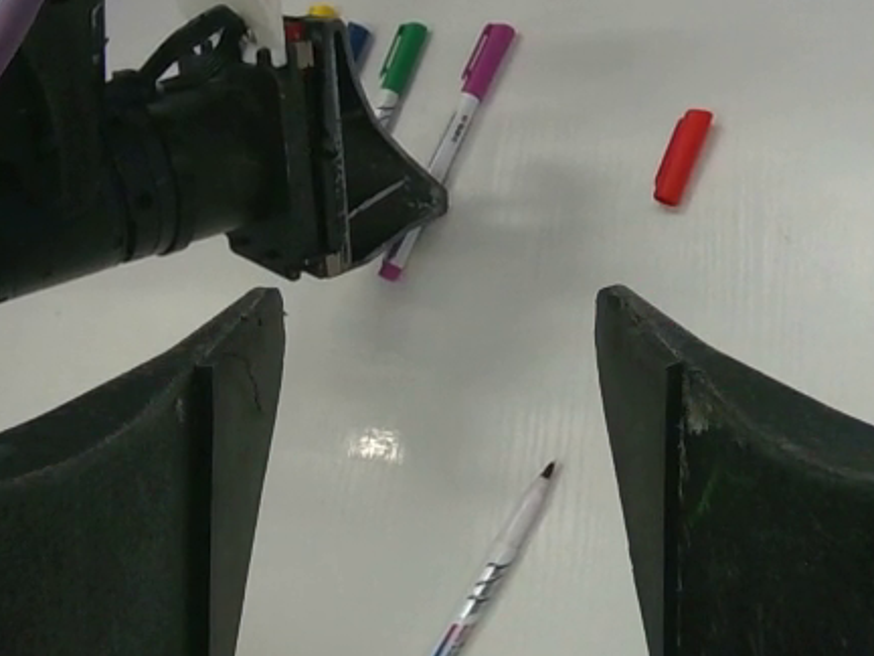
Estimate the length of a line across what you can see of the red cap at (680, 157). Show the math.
True size ≈ 4.5 cm
Opposite edges: (662, 205), (701, 107)
Apparent size = √((701 − 662)² + (205 − 107)²) = 105 px
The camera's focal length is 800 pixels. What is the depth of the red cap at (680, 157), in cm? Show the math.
Distance from the camera = focal length × true size ÷ apparent size = 800 × 4.5 ÷ 105 = 34.3 cm
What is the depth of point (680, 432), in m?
0.096
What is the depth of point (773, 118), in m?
0.328
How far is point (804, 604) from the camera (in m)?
0.064
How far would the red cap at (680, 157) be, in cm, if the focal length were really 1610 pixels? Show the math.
Distance from the camera = focal length × true size ÷ apparent size = 1610 × 4.5 ÷ 105 = 69.0 cm
